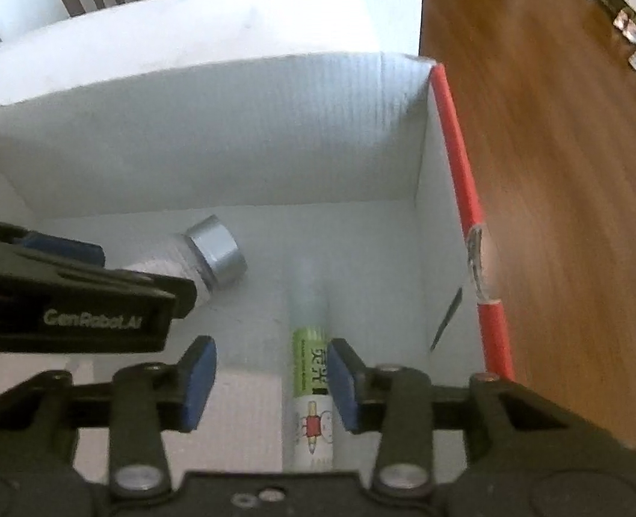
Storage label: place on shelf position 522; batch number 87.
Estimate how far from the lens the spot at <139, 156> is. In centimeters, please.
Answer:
24.5 cm
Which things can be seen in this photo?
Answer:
The photo shows an open box, a tube with a green and white label, a white item with a silver cap, black gripper parts and a brown wooden surface.
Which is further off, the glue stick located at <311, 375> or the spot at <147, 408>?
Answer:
the glue stick located at <311, 375>
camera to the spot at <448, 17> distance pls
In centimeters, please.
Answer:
165.1 cm
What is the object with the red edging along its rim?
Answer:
It is an open box with a white interior.
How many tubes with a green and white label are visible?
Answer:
One tube.
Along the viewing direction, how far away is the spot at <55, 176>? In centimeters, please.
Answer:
25.3 cm
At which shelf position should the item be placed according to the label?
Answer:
The item should be placed at shelf position 522.
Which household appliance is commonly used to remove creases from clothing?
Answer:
An iron.
